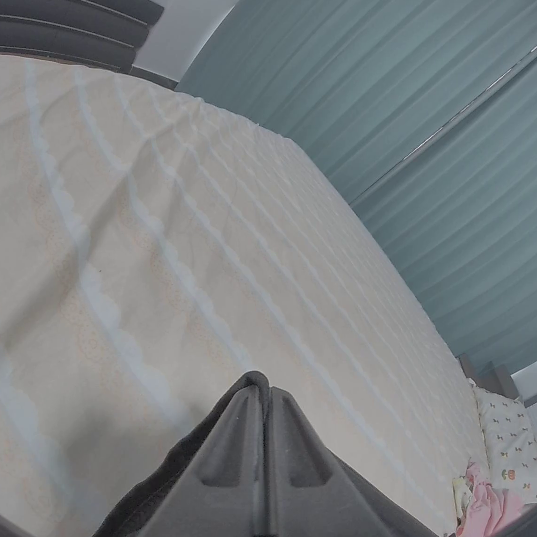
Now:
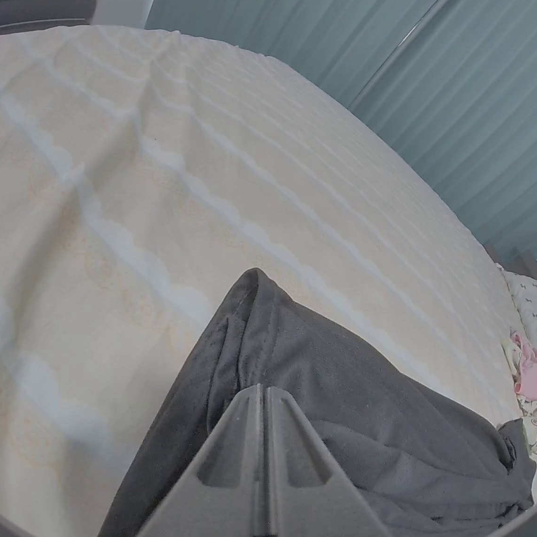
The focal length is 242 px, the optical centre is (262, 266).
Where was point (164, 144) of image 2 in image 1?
[108, 279]
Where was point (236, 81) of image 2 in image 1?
[238, 173]
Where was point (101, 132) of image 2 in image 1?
[40, 253]
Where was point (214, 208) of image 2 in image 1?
[139, 383]
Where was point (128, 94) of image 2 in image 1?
[98, 188]
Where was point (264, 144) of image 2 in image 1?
[236, 274]
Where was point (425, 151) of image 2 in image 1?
[418, 258]
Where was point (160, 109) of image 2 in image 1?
[125, 218]
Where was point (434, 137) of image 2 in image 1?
[429, 245]
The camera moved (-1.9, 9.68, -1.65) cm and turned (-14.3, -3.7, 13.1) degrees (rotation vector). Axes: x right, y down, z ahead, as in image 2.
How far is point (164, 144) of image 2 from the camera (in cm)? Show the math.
In image 1: (108, 279)
Lens distortion: too large to triangulate
Depth by eye ~ 18.4 cm
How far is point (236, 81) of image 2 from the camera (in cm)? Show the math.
In image 1: (238, 173)
Lens distortion: too large to triangulate
Depth by eye ~ 40.0 cm
